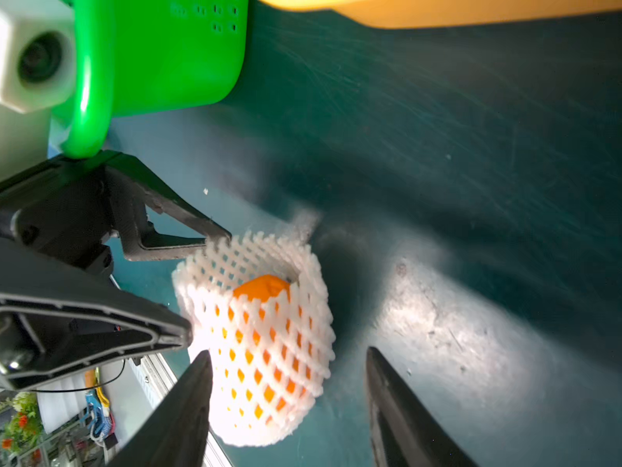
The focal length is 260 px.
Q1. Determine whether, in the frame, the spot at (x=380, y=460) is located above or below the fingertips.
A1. Below.

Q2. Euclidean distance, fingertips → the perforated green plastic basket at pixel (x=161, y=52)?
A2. Approx. 0.145 m.

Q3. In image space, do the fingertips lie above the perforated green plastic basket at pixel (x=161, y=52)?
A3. No.

